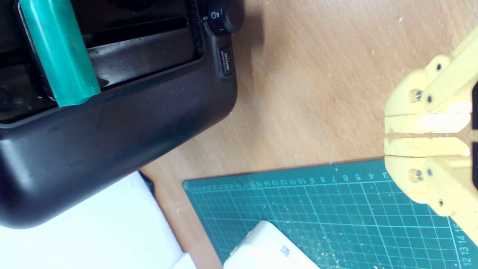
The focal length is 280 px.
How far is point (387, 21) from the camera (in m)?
0.24
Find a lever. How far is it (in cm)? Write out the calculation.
Pixel: (59, 52)
Opposite edges: (36, 56), (83, 40)
Apparent size = sqrt((83 - 36)**2 + (56 - 40)**2) = 50 px
Physical size ~ 2.9 cm
Depth = focal length * physical size / apparent size = 280 * 2.9 / 50 = 16.2 cm
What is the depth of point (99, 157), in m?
0.21
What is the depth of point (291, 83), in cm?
32.4
